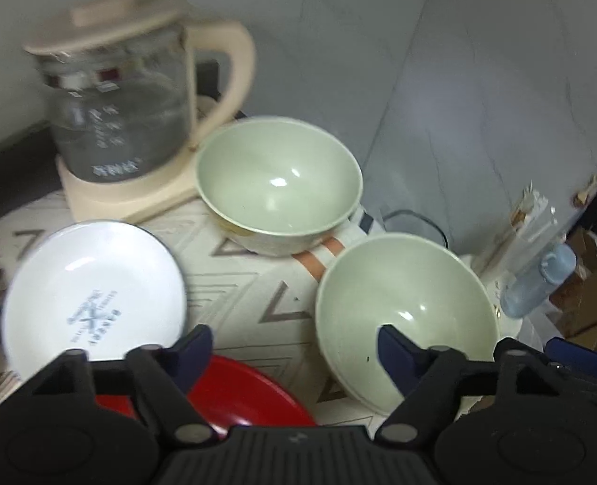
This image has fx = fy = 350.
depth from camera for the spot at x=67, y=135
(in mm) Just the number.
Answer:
224
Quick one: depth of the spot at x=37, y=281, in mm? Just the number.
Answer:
261
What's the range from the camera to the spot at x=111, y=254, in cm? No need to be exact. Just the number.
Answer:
29
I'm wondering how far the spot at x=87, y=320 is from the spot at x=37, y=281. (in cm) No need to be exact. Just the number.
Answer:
7
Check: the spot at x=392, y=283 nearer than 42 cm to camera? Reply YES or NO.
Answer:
YES
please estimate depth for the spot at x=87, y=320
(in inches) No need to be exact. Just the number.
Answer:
10
